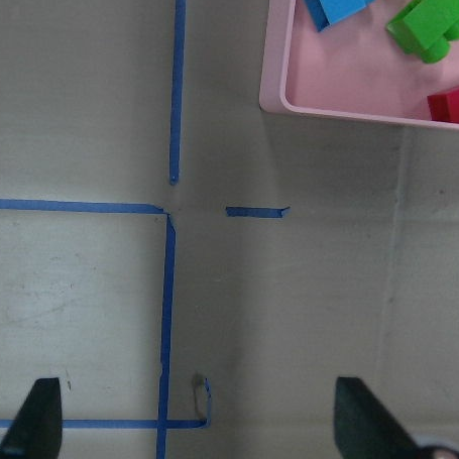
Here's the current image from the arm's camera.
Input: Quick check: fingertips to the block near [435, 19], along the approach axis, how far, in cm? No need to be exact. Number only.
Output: 30
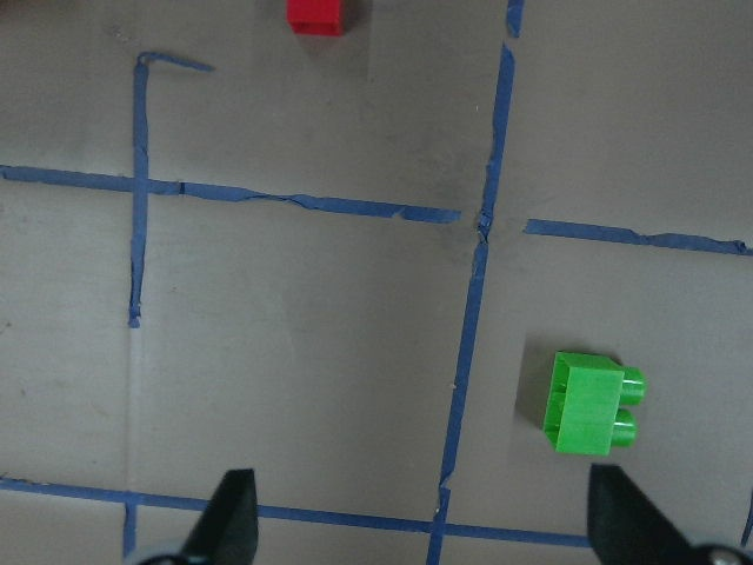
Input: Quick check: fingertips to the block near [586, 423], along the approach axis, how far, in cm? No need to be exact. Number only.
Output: 21
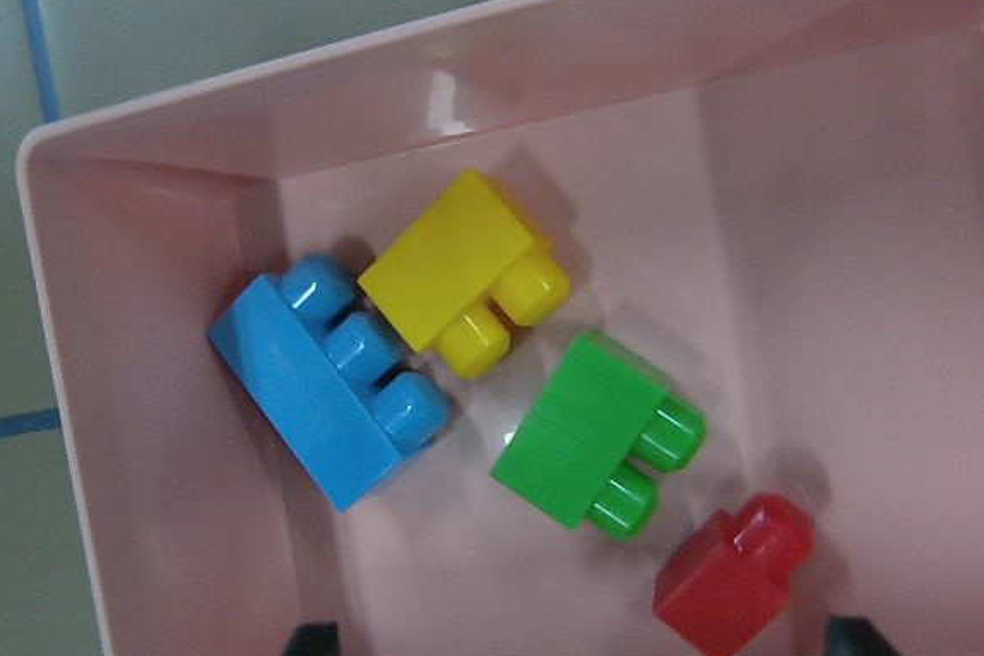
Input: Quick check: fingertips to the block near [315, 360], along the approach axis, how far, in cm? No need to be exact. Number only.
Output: 16
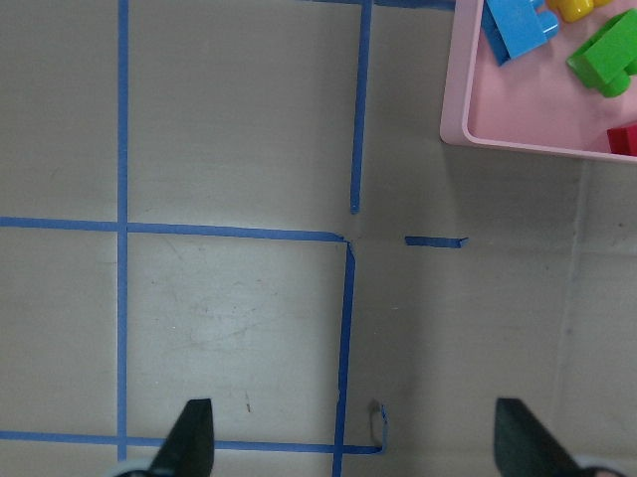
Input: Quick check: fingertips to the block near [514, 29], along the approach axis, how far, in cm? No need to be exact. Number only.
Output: 30
